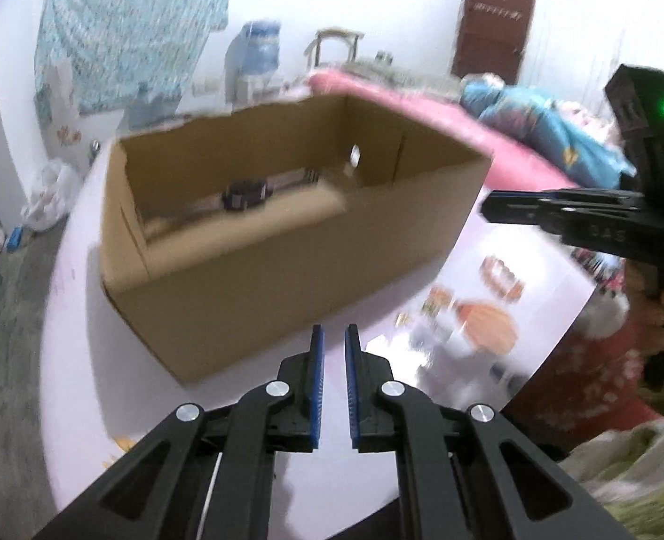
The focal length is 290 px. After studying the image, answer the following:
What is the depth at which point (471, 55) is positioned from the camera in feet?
6.918

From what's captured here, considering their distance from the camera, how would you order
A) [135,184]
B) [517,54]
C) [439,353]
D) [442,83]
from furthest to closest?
1. [517,54]
2. [442,83]
3. [135,184]
4. [439,353]

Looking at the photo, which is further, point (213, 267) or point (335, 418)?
point (335, 418)

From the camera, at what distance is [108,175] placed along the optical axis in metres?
0.153

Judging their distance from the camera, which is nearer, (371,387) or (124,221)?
(371,387)

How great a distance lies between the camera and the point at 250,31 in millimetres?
1270

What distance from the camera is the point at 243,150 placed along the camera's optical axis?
0.306 m

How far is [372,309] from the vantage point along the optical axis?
23.7 centimetres

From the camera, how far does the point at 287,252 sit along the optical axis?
14.4 centimetres

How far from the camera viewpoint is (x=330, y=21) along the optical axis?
157.3 cm

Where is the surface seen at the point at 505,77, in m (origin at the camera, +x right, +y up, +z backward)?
(1.662, 1.831, -1.935)

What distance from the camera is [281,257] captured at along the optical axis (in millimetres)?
145

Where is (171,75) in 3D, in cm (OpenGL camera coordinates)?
(-104.6, 124.6, -134.1)

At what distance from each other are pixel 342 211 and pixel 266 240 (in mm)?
42

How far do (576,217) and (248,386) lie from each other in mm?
220

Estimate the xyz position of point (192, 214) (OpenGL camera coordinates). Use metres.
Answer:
(-0.154, 0.060, -0.290)

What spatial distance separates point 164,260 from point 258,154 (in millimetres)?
167

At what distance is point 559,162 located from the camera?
0.481 meters

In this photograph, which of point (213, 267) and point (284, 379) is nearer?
point (284, 379)

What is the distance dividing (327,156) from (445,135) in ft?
0.598

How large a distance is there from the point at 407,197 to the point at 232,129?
0.722 ft

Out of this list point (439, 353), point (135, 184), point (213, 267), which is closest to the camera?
point (213, 267)

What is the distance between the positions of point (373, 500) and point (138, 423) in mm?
165
